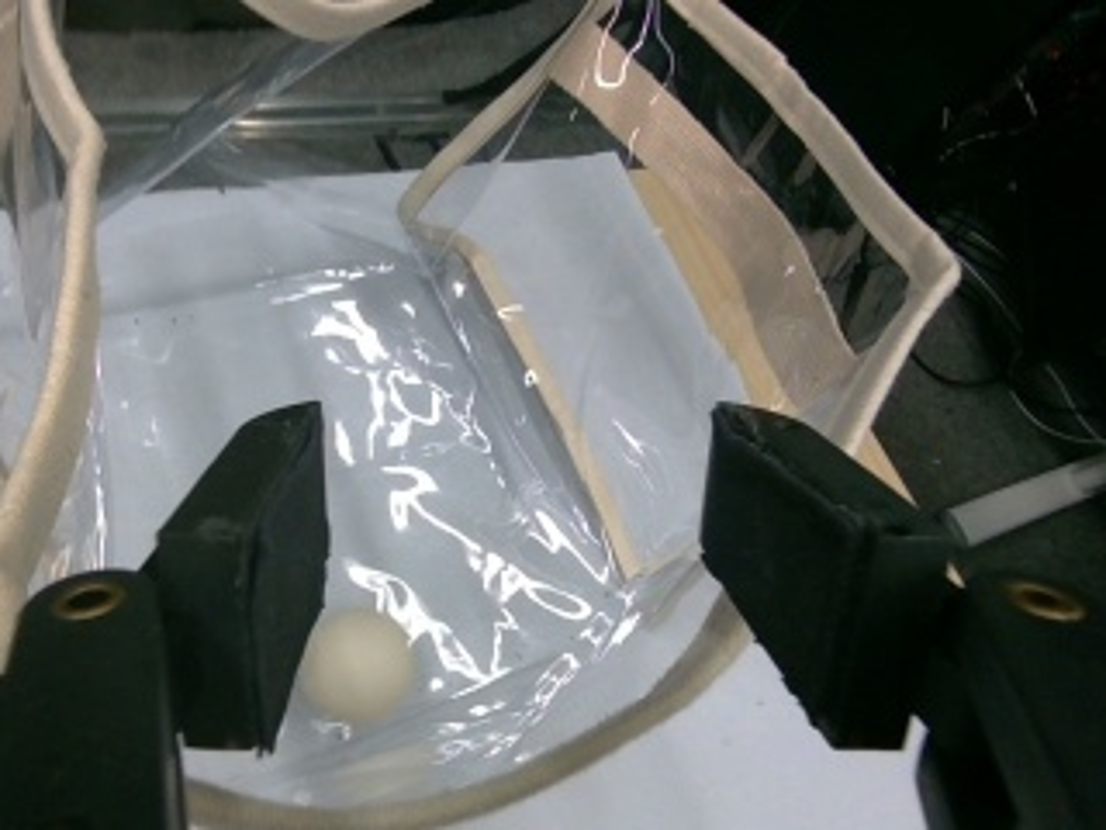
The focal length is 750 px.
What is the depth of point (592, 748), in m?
0.097
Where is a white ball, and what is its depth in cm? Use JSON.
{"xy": [361, 662], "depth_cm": 29.5}
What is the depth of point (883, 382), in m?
0.201
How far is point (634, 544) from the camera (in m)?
0.352
